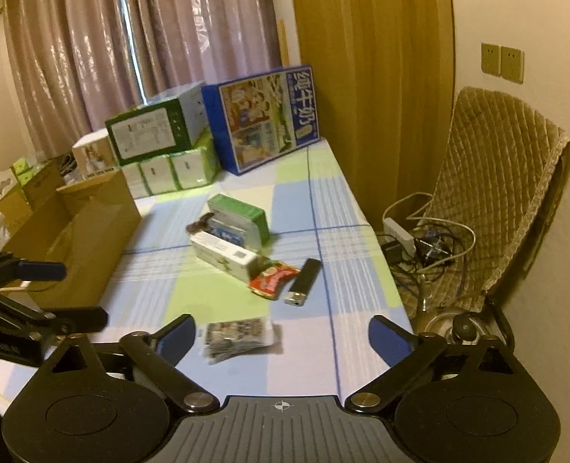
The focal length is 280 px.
1. Give me the depth of pixel (258, 217).
roughly 43.2 cm
2. Estimate the distance that separates pixel (209, 341) and pixel (367, 218).
roughly 84.4 cm
3. Length of the straight line joining pixel (422, 94) and pixel (349, 78)?
roughly 25.9 cm
